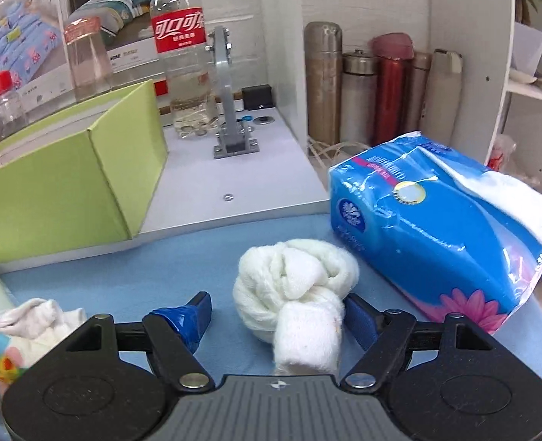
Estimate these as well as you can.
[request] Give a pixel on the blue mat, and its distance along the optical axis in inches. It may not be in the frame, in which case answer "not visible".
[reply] (125,284), 6.8 in
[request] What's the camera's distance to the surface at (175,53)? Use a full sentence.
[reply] The camera is separated from the surface at (175,53) by 9.9 in.
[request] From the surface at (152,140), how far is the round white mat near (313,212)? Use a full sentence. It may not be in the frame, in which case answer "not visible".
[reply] not visible
